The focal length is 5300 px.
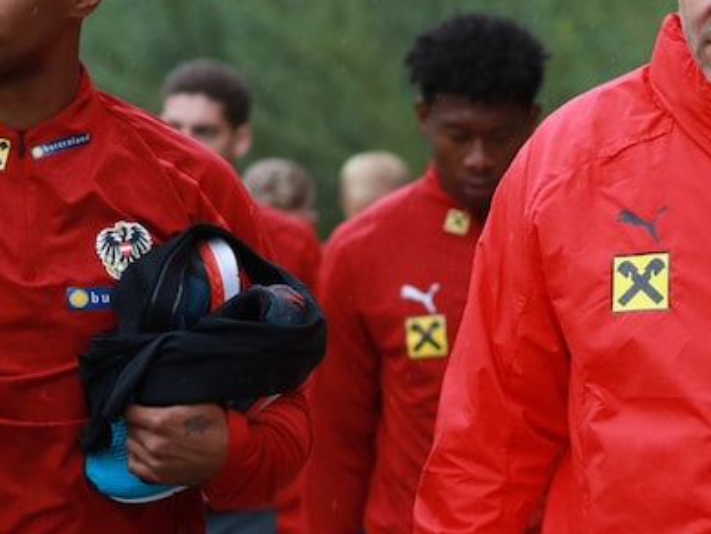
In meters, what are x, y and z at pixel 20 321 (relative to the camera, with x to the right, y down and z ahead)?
(-0.58, 0.09, 9.20)

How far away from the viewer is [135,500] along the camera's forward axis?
908 cm

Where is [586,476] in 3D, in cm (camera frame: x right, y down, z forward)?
(39, 36, 900)

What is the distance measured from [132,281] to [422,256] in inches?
171

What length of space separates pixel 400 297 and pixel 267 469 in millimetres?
3997

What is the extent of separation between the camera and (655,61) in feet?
30.6

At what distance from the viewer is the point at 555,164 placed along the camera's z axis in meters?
9.30

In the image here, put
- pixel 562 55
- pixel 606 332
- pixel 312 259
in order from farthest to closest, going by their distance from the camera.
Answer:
1. pixel 562 55
2. pixel 312 259
3. pixel 606 332

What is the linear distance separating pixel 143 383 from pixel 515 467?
742 millimetres

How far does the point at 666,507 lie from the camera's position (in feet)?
28.7

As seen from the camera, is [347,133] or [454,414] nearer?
[454,414]

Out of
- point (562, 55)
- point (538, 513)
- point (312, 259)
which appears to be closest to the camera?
point (538, 513)

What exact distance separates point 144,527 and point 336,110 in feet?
133

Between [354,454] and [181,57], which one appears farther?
[181,57]

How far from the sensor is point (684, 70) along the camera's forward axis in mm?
9195

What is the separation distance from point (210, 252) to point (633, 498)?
1.04 m

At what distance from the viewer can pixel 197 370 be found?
9.07 meters

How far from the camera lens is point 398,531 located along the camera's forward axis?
44.2 ft

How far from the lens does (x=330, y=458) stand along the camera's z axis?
13.7 meters

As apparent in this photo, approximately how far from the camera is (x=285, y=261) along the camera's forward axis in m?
17.7

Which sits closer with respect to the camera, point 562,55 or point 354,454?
point 354,454

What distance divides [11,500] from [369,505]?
4.63 metres

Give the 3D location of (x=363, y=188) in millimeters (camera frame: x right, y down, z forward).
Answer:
(36, -345, 23322)
